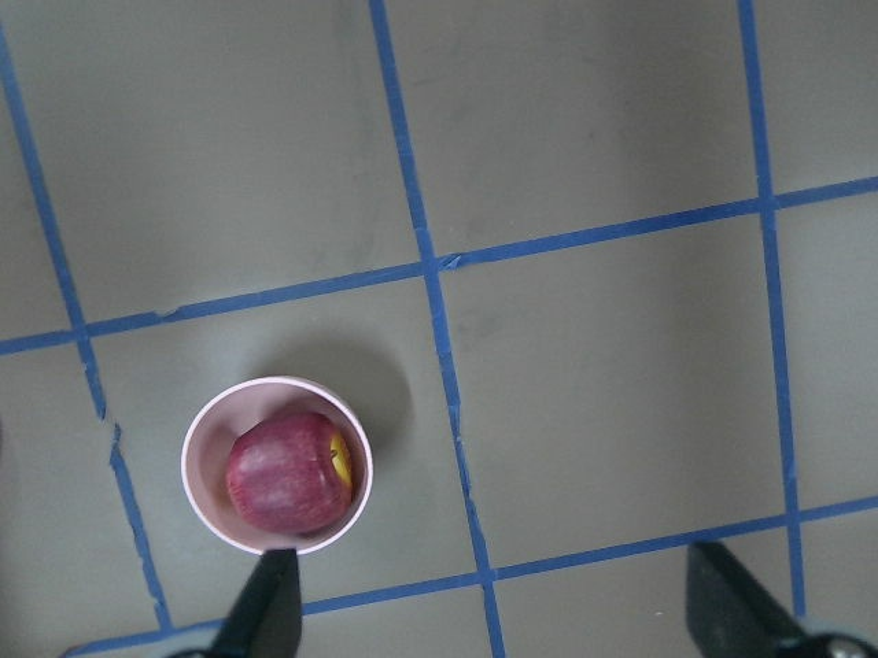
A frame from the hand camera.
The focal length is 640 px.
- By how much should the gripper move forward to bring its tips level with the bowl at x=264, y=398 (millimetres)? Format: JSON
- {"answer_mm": 274}
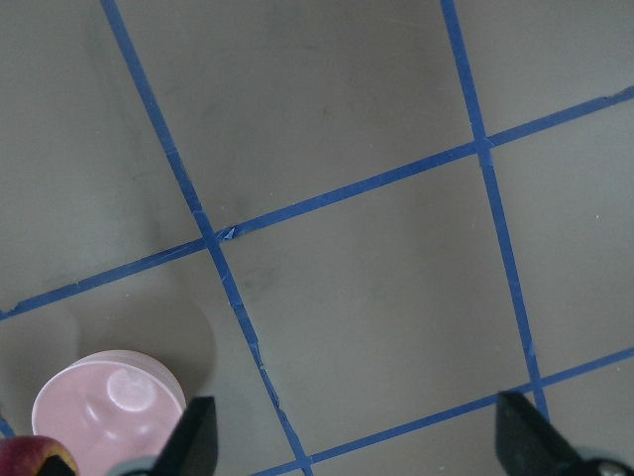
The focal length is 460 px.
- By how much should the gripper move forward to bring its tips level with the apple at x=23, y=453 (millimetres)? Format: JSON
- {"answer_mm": 99}
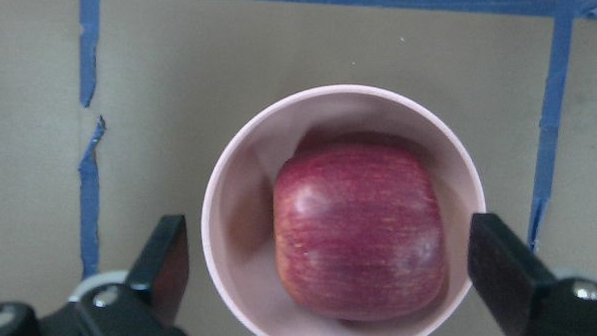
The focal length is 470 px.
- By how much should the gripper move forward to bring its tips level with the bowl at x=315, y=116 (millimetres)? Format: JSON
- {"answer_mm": 69}
